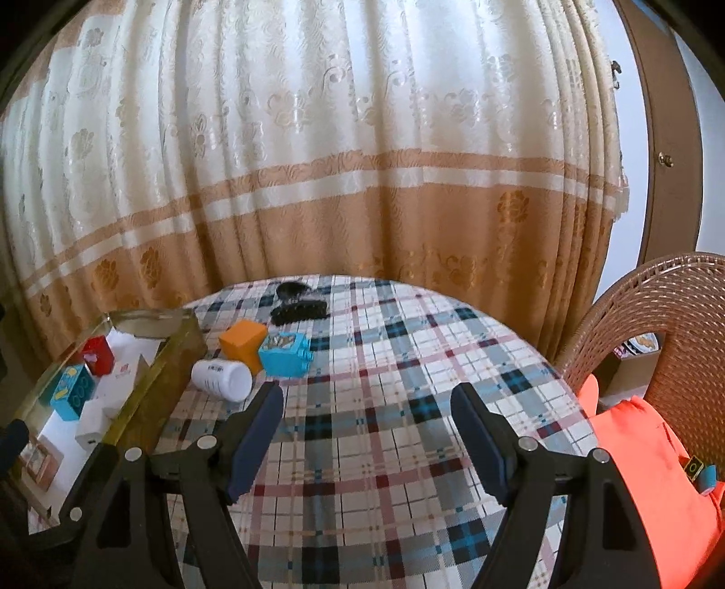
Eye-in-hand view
In terms of distance from the camera, does the spot at [281, 435] exceed the spot at [255, 129]?
a: Yes b: No
b

In terms of distance from the camera, does the spot at [402, 289] exceed the spot at [264, 343]?
a: No b: Yes
b

In terms of distance from the camera, does the spot at [217, 201] exceed the spot at [325, 107]?
a: Yes b: No
a

distance from camera to the spot at [281, 279]?
a: 42.5 cm b: 196.6 cm c: 19.8 cm d: 91.5 cm
a

how far between the spot at [281, 435] and the spot at [255, 129]
a: 62.4 cm b: 42.2 cm c: 92.2 cm
b

